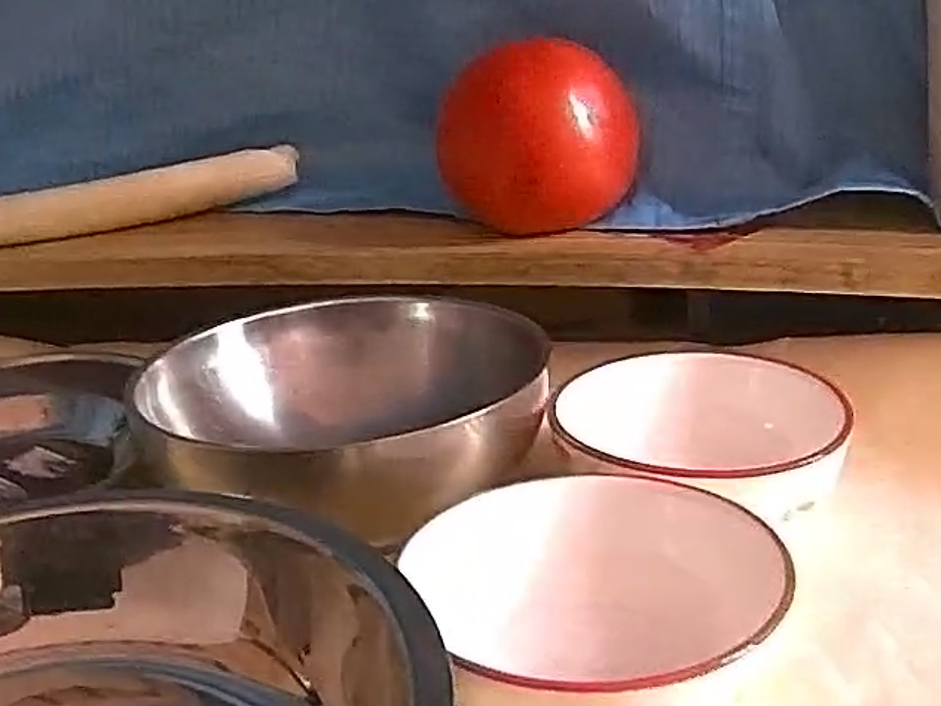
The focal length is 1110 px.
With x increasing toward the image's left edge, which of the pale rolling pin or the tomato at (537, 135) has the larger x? The pale rolling pin
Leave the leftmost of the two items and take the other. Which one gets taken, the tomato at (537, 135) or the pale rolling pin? The tomato
